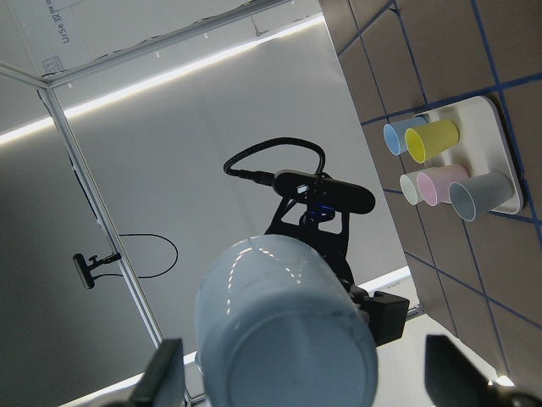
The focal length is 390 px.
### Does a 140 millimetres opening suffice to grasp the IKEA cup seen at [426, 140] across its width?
yes

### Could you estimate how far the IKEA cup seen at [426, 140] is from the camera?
The depth is 781 millimetres.

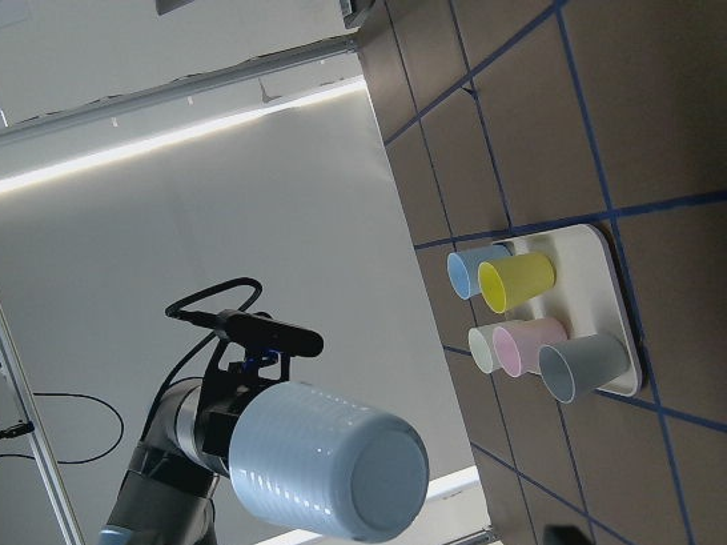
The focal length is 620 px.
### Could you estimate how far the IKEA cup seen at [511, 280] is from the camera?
The depth is 846 millimetres.

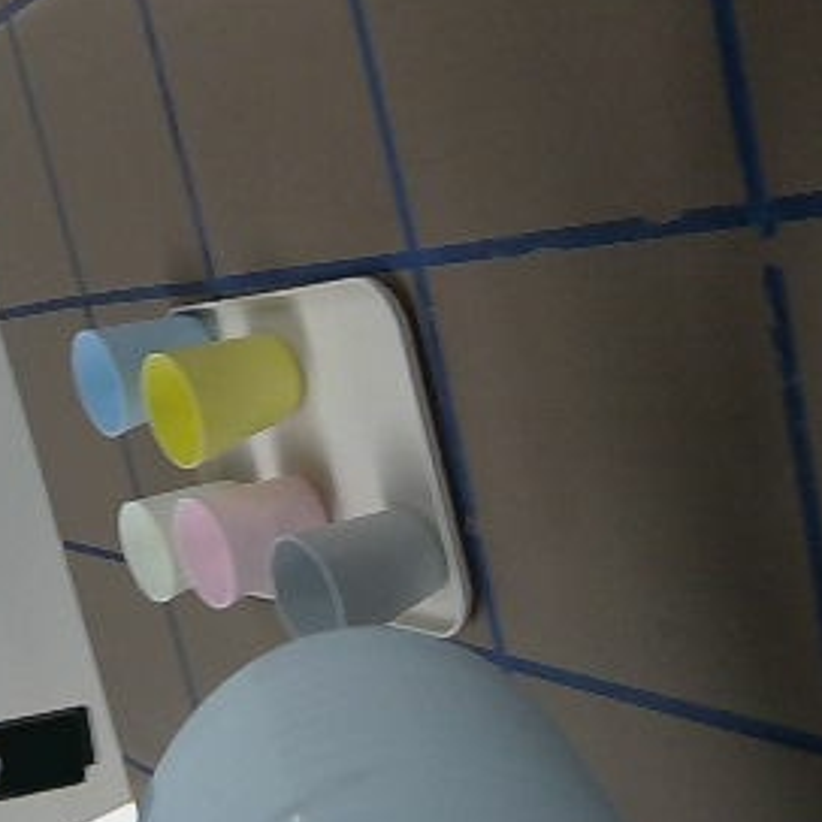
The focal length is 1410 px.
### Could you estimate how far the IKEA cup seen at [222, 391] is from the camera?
The depth is 872 millimetres.

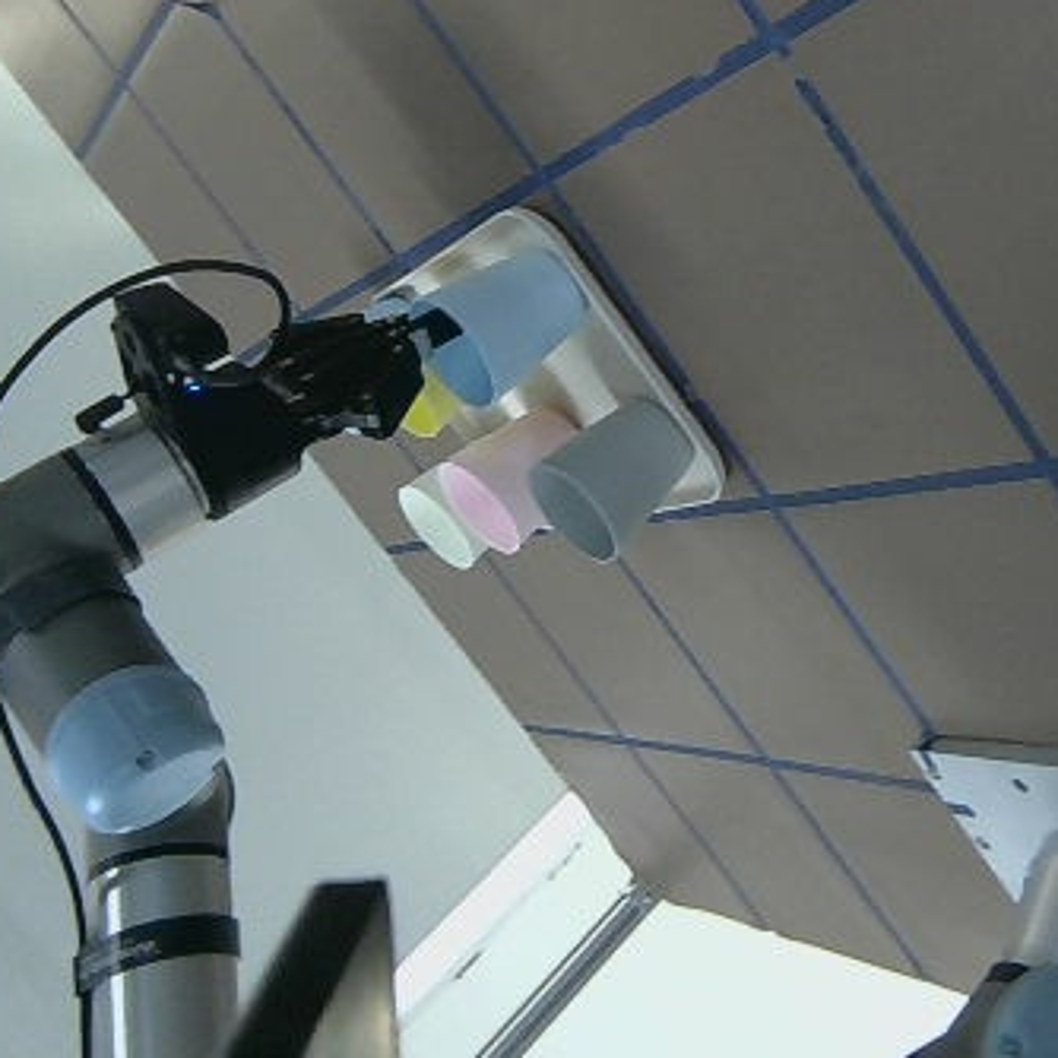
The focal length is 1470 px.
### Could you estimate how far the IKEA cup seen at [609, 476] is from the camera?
The depth is 871 millimetres.

